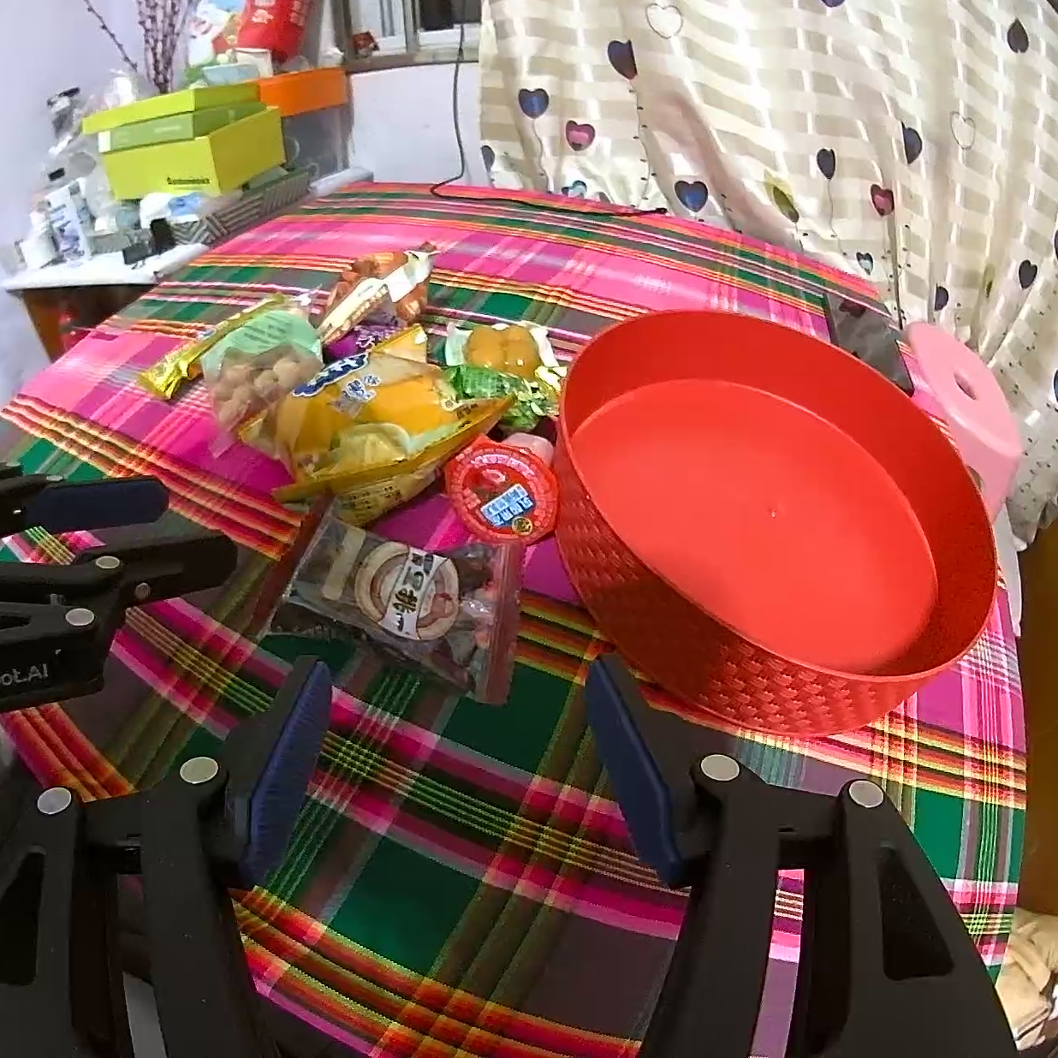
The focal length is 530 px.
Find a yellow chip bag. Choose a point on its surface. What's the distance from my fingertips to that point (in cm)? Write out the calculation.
Where the fingertips would meet: pixel (460, 672), depth ≈ 12.9 cm
Yellow chip bag: pixel (373, 425), depth ≈ 21.2 cm
Ahead = object depth − fingertip depth = 21.2 − 12.9 = 8.3 cm
Right of the fingertips ≈ -3.5 cm
Down from the fingertips ≈ -7.8 cm
Distance = √(ahead² + right² + down²) = √(8.3² + (-3.5)² + (-7.8)²) = 11.9 cm
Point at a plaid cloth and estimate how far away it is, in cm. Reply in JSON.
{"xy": [459, 897], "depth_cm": 13.2}
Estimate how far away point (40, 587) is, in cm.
10.0
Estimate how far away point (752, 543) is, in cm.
20.5
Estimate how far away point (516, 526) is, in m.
0.212
